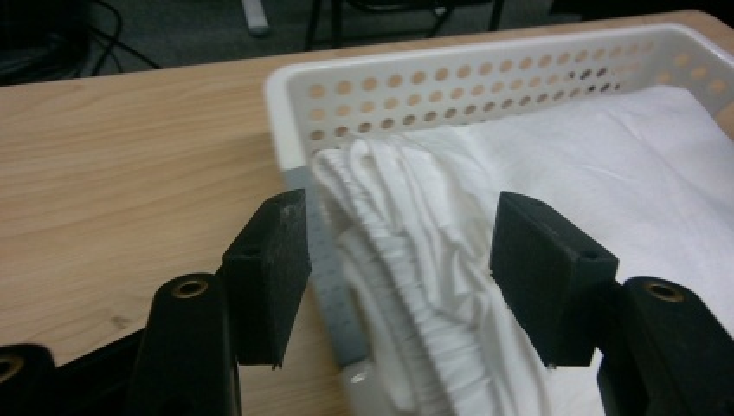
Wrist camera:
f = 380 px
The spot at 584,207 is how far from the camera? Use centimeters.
Approximately 18cm.
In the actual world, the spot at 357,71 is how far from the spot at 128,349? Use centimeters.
They're about 17cm apart.
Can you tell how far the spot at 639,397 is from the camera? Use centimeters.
Around 6cm.
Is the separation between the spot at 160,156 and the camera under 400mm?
yes
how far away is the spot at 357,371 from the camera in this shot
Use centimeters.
Around 11cm.
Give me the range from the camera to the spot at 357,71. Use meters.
I'd estimate 0.20m.
